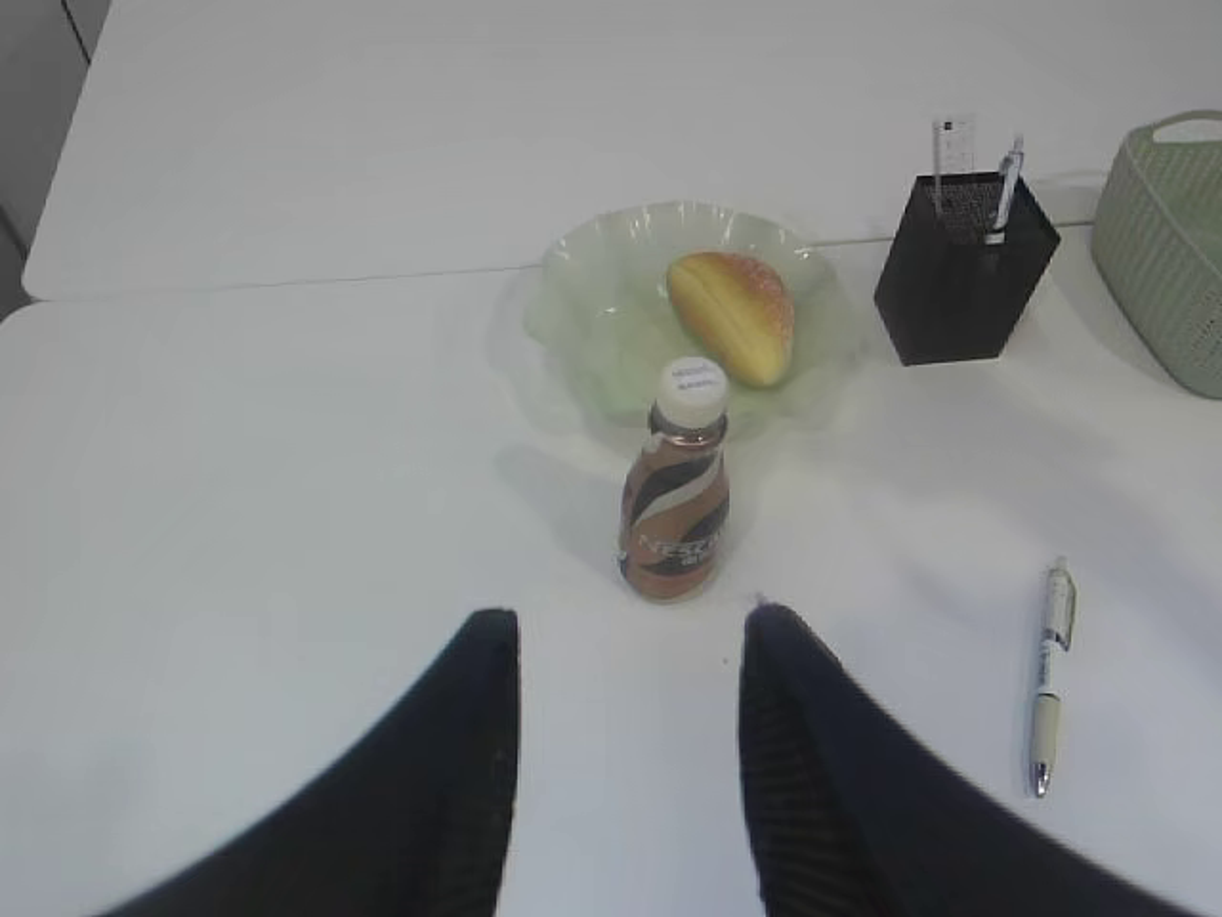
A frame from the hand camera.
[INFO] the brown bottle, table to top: 16.4 centimeters
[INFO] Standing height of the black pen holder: 10.4 centimeters
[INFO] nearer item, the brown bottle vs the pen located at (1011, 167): the brown bottle
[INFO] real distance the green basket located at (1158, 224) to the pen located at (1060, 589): 27.6 centimeters
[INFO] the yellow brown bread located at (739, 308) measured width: 6.8 centimeters
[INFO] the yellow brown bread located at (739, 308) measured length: 10.1 centimeters
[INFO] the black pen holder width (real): 9.5 centimeters
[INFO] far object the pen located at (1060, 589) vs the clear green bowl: the clear green bowl
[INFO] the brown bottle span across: 5.0 centimeters
